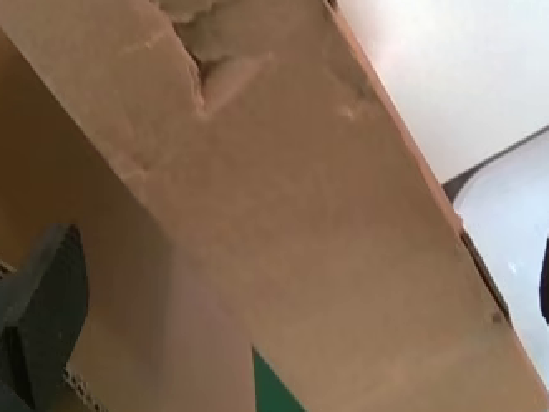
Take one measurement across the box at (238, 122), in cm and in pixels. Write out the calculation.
True size ≈ 4.8 cm
Edges: (140, 200), (351, 34)
Apparent size = √((351 − 140)² + (200 − 34)²) = 268 px
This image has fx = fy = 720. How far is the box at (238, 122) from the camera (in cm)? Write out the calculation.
Distance from the camera = focal length × true size ÷ apparent size = 720 × 4.8 ÷ 268 = 12.9 cm
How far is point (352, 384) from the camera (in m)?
0.157
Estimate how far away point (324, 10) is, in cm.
12.0
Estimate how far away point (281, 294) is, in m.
0.145
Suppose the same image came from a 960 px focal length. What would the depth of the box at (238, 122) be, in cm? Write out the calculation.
Distance from the camera = focal length × true size ÷ apparent size = 960 × 4.8 ÷ 268 = 17.2 cm
